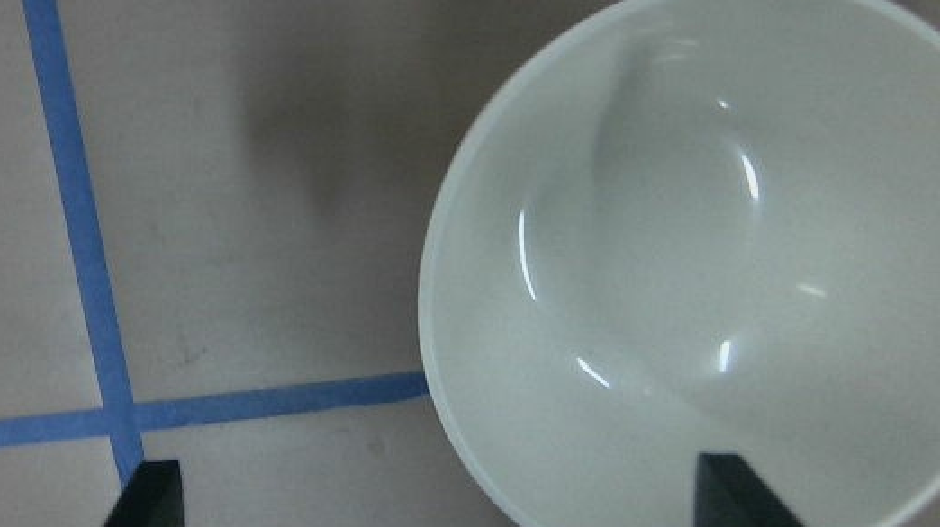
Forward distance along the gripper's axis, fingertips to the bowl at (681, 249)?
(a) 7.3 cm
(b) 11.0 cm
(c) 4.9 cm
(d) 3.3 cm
(b)

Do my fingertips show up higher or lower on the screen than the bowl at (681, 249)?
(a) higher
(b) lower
(b)

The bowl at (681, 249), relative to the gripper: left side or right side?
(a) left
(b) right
(b)

